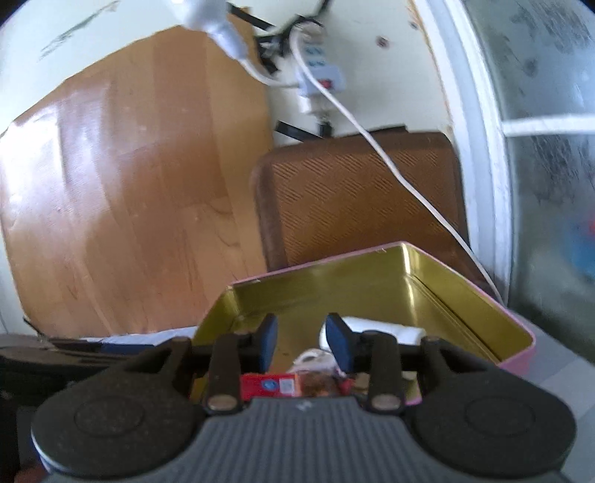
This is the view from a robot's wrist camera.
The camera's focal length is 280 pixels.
Prompt: How much distance separates the camera from the spot at pixel (x=412, y=90) in cm? Tell me briefly.
Response: It's about 36.8 cm away.

Prompt: I'm wondering how far the spot at pixel (x=311, y=109) is from the spot at pixel (x=412, y=90). (Unit: cm) Tell me briefly.
Response: Estimated: 18.3 cm.

Prompt: How far from the camera would you say the spot at pixel (x=134, y=156) is in cm? Tell me briefly.
Response: Depth: 35.7 cm.

Prompt: Check whether the distance from the camera to the spot at pixel (x=252, y=275) is below 20 cm. Answer yes or no.
Response: No

Prompt: Is the camera more than 100 cm away from the spot at pixel (x=157, y=254)? Answer yes or no.
Response: No

